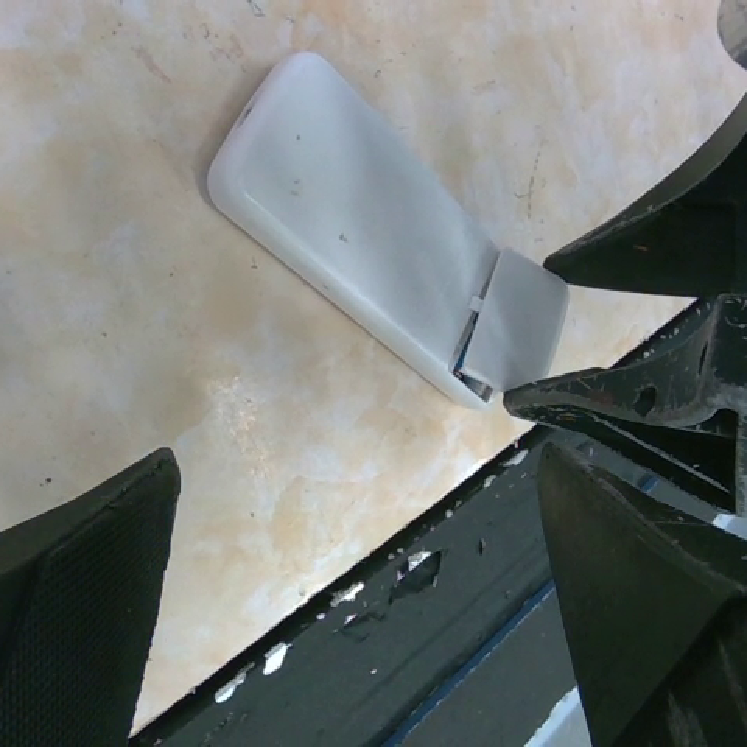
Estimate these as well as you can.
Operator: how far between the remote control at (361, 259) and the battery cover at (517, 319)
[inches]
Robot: Approx. 2.6 in.
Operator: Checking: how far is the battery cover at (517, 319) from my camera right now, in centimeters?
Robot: Approx. 23.9 cm.
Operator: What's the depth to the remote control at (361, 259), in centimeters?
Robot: Approx. 20.8 cm.
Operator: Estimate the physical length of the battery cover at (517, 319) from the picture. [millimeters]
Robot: Approx. 48 mm.
